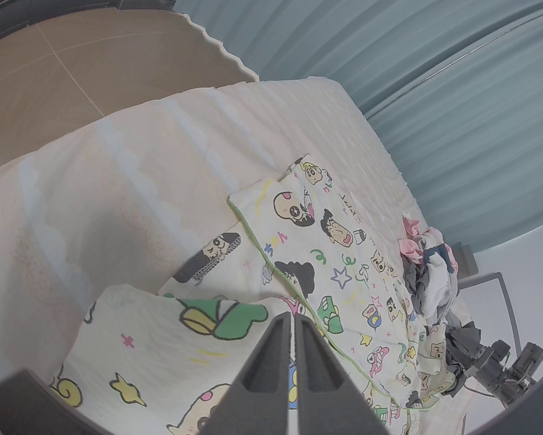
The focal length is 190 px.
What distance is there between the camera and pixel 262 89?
0.331 meters

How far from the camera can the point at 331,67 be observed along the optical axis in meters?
0.967

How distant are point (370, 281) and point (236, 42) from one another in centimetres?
160.5

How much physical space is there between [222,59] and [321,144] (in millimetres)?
1238

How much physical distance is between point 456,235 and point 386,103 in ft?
4.571

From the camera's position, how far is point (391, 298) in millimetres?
295

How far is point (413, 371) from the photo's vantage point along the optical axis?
0.894ft

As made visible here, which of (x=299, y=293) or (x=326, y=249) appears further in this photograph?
(x=326, y=249)

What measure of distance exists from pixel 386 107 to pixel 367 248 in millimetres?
1125

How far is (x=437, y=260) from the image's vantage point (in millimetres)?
402

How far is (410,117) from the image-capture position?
94.1 centimetres

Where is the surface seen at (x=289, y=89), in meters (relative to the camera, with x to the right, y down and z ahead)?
(0.037, -0.302, 0.405)

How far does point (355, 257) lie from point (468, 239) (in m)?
2.010

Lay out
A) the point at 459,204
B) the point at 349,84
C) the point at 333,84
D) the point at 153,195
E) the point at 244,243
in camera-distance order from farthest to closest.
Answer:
the point at 459,204 → the point at 349,84 → the point at 333,84 → the point at 244,243 → the point at 153,195

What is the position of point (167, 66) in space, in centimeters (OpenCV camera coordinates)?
(-53.5, -73.9, 75.1)

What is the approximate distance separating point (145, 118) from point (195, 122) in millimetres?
54

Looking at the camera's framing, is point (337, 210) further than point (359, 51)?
No

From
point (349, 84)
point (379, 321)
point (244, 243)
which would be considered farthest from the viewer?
point (349, 84)

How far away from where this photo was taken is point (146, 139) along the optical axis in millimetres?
152

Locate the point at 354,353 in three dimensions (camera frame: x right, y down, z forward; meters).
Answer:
(0.090, 0.154, 0.177)

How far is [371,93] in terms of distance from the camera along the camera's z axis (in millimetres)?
956

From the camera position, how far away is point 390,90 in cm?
88.9

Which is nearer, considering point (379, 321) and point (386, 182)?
point (379, 321)
